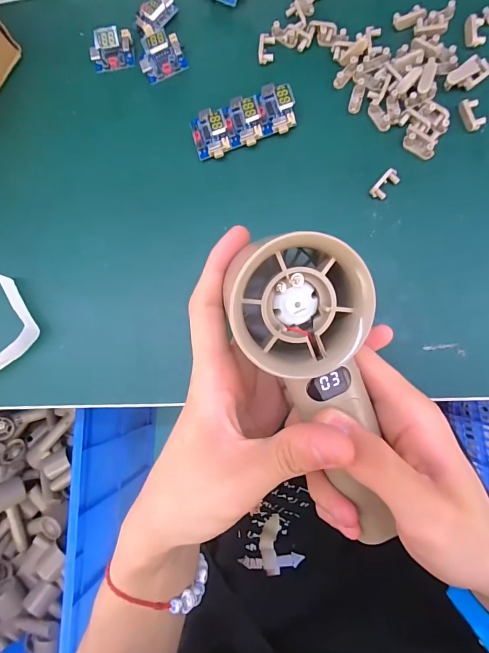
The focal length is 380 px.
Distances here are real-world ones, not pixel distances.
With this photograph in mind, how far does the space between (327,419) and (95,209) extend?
21.7cm

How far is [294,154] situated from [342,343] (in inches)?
5.72

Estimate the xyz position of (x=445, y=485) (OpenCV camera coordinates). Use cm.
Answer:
(8.5, 6.8, 16.2)

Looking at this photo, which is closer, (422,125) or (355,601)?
(422,125)

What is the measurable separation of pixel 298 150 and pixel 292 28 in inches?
3.11

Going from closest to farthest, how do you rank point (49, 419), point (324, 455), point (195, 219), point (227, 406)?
point (324, 455), point (227, 406), point (195, 219), point (49, 419)

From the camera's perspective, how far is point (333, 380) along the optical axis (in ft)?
0.57

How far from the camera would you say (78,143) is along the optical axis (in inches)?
10.61

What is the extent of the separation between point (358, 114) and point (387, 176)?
46 millimetres

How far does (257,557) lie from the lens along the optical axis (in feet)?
1.03

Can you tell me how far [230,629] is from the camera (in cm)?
32.2

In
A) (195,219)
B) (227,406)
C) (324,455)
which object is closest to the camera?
(324,455)

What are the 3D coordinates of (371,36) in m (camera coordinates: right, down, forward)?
(0.079, -0.181, 0.237)

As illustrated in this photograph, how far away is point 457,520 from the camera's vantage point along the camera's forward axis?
0.15 meters

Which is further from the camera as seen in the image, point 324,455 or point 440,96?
point 440,96

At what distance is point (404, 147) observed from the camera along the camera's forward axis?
23.2cm

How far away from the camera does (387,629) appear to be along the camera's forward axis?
0.29 meters

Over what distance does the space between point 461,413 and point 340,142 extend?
2.329ft

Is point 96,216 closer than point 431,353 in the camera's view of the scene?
No

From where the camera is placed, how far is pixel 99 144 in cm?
26.8

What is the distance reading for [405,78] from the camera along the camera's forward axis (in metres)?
0.23

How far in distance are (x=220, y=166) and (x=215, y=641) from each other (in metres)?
0.39

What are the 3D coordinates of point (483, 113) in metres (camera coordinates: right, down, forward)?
(0.140, -0.125, 0.224)
